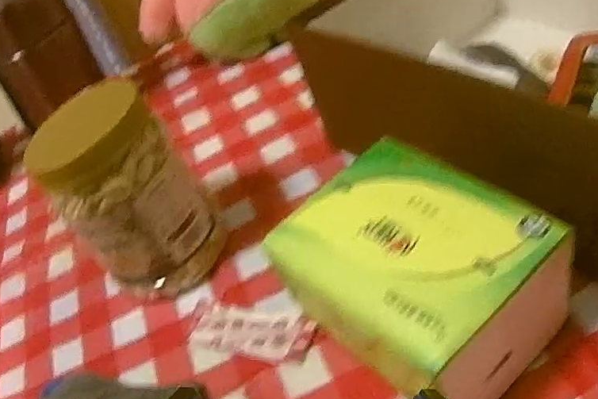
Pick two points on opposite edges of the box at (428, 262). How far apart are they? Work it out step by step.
Real span ≈ 14.3 cm
Endpoints: (332, 180), (536, 354)
Apparent span = √((536 − 332)² + (354 − 180)²) = 268 px
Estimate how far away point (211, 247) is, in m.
0.427
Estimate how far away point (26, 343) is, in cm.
44.3
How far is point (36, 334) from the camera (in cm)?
44.7
